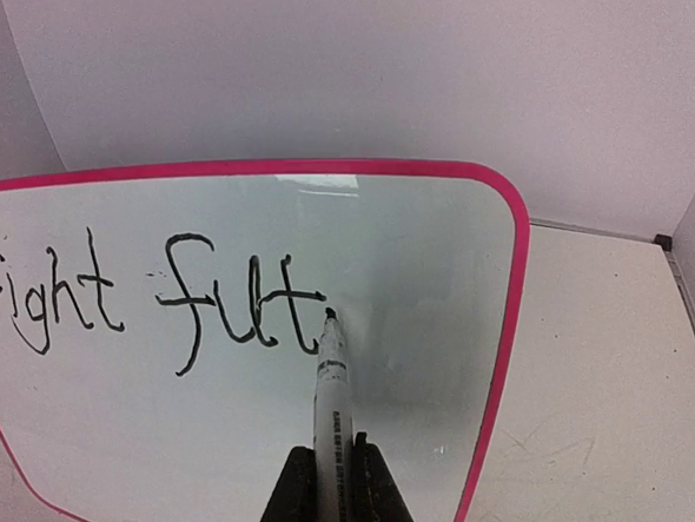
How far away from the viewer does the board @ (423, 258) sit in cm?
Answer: The depth is 14.5 cm.
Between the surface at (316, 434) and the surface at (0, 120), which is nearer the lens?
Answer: It's the surface at (316, 434).
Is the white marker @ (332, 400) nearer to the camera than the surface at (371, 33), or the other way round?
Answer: The white marker @ (332, 400) is closer to the camera.
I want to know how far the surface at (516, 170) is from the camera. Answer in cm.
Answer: It's 50.6 cm away.
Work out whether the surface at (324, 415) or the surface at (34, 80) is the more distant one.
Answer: The surface at (34, 80), it's more distant.
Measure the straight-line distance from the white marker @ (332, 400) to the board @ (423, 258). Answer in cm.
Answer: Approximately 6.6 cm.
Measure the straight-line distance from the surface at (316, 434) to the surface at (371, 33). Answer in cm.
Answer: Close to 46.0 cm.
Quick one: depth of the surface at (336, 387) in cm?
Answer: That's 10.3 cm.
